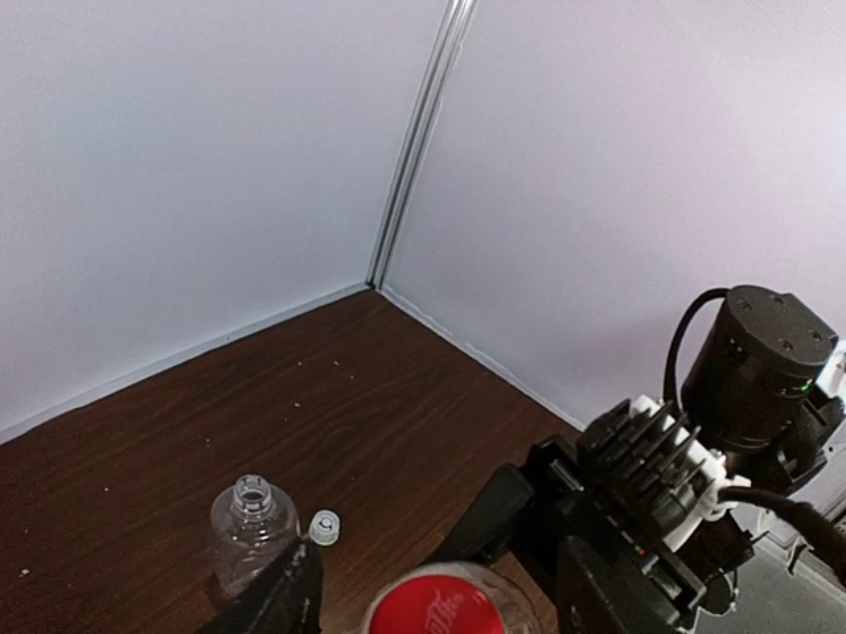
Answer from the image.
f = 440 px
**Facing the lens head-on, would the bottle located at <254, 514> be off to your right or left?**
right

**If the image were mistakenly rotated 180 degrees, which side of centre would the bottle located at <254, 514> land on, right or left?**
right

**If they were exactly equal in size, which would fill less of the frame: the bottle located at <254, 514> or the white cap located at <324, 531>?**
the white cap

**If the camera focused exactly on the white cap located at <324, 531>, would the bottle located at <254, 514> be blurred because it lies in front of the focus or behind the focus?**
in front of the focus

